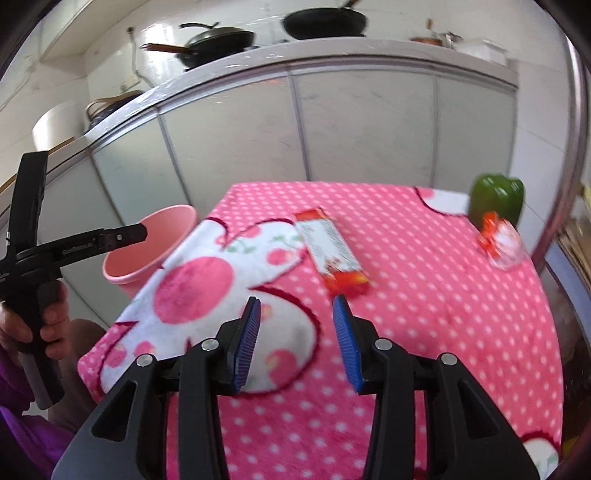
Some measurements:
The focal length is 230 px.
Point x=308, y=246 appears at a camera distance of 9.5 inches.
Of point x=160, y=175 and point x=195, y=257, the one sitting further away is point x=160, y=175.
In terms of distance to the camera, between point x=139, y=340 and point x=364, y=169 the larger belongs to point x=364, y=169.
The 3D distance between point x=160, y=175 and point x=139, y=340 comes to 23.6 inches.
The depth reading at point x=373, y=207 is 12.4 inches.
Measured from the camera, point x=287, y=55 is 15.9 inches away.
